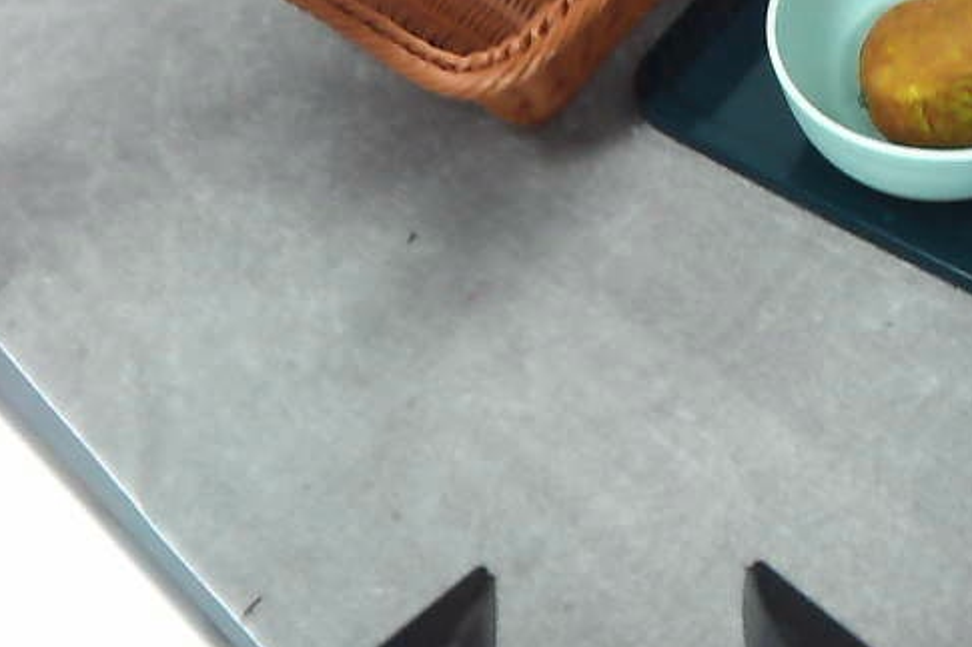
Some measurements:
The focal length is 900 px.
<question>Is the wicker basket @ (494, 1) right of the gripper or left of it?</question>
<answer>left</answer>
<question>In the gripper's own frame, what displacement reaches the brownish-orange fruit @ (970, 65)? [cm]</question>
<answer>11.7cm to the right, 6.0cm up and 21.3cm forward</answer>
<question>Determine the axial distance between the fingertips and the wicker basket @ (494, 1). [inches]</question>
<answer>13.8in</answer>
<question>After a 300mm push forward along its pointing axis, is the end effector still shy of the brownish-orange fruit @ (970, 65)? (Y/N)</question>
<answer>N</answer>
